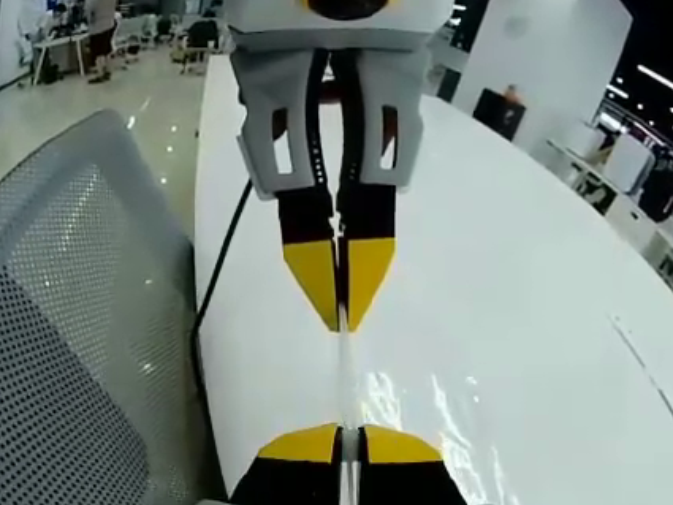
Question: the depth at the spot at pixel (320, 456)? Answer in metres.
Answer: 0.080 m

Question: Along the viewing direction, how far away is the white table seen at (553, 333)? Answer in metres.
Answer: 0.358 m

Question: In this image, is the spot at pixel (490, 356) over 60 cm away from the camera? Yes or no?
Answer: No

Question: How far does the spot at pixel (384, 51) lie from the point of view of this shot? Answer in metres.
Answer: 0.120 m

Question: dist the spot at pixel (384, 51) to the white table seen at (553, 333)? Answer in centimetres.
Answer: 39.8 cm

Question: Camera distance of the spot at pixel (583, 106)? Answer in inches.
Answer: 79.5 in

